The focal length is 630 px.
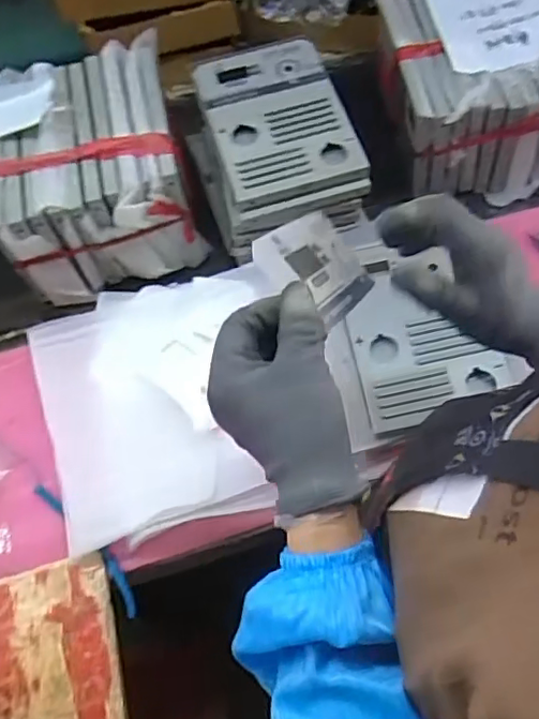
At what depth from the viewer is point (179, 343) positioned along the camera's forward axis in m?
0.715

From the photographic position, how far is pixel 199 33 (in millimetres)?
880

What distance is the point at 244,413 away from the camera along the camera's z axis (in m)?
0.367

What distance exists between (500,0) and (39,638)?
875 millimetres

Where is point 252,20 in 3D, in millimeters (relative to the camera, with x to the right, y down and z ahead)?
(-25, -487, 880)

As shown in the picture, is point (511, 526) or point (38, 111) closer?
point (511, 526)

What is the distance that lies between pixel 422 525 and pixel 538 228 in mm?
611

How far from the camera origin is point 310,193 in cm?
68.7

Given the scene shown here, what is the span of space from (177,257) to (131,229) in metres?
0.078

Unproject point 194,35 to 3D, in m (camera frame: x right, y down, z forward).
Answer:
(-0.108, -0.465, 0.882)

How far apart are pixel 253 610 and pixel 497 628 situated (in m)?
0.168

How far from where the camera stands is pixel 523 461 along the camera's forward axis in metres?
0.267

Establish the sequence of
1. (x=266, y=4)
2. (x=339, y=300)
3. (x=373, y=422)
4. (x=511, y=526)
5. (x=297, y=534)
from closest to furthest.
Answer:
(x=511, y=526) < (x=297, y=534) < (x=339, y=300) < (x=373, y=422) < (x=266, y=4)

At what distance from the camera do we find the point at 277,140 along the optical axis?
702 millimetres

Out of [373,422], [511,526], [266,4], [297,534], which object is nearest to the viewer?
[511,526]

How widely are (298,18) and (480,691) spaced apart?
2.932ft

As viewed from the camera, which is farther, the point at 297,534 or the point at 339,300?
the point at 339,300

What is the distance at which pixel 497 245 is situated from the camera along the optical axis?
1.421 ft

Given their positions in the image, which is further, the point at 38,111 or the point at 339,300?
the point at 38,111

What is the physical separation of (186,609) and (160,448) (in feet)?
1.270

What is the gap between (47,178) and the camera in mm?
675

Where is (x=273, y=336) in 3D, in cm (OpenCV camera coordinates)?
(0.3, -1.4, 38.9)

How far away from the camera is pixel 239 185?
0.676 m
